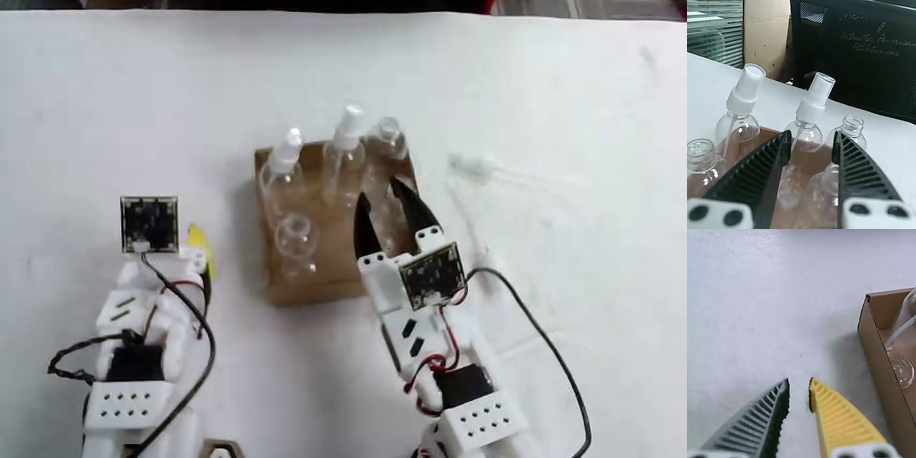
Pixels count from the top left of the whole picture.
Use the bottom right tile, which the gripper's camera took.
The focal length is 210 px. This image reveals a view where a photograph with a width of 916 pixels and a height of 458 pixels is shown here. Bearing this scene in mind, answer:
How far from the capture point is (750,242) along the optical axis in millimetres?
321

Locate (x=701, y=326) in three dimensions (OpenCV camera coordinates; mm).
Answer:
(-109, -19, 238)

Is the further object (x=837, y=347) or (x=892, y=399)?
(x=837, y=347)

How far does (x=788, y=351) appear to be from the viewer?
217 mm

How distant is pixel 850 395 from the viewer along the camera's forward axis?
0.625ft

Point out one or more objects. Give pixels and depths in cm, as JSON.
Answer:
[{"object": "box", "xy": [875, 357], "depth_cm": 18.4}]

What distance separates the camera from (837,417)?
0.300ft

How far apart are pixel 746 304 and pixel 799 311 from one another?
0.206ft

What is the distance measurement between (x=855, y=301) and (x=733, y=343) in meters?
0.14

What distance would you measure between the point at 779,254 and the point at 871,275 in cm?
13.0

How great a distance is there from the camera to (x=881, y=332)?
22.2 centimetres

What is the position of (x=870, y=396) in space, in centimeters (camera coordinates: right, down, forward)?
(6.0, 4.7, 18.9)

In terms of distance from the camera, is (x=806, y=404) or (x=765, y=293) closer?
(x=806, y=404)

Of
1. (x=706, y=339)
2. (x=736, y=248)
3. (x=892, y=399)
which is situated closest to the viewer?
(x=892, y=399)

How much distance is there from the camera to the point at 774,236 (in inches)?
12.87

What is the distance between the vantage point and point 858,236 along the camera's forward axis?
0.32 m

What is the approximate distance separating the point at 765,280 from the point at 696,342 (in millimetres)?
113

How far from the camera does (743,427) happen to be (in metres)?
0.08
